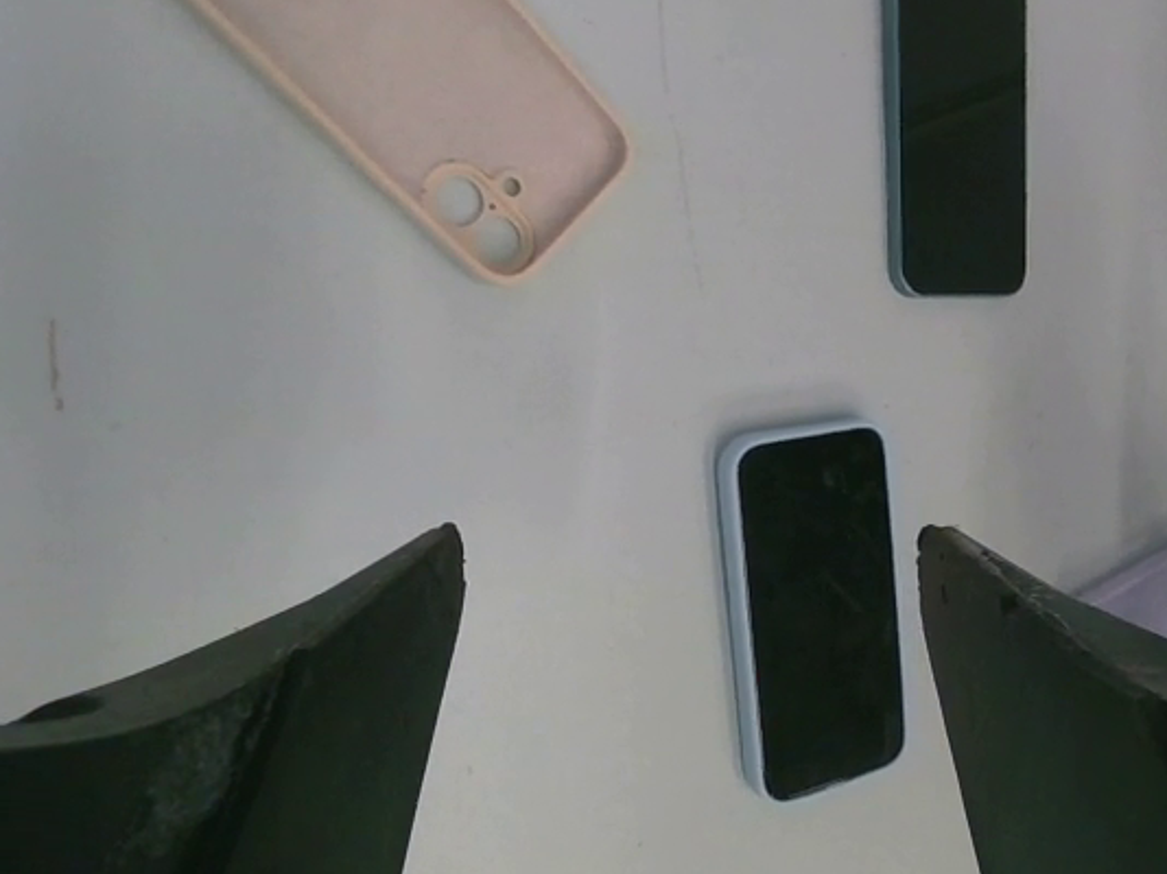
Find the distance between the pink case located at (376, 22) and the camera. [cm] 26.6
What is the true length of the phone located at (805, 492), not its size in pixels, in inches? 5.8
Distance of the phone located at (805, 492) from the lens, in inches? 13.2
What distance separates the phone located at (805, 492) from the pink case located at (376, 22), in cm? 21.9
